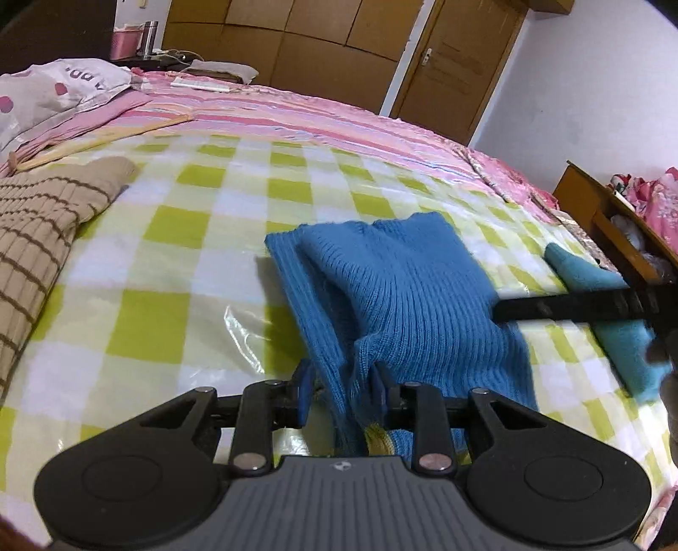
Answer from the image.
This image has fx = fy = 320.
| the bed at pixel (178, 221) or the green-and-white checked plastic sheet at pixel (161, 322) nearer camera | green-and-white checked plastic sheet |
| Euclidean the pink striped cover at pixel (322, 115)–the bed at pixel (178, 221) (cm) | 71.0 |
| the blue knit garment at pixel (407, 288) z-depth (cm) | 19.0 |
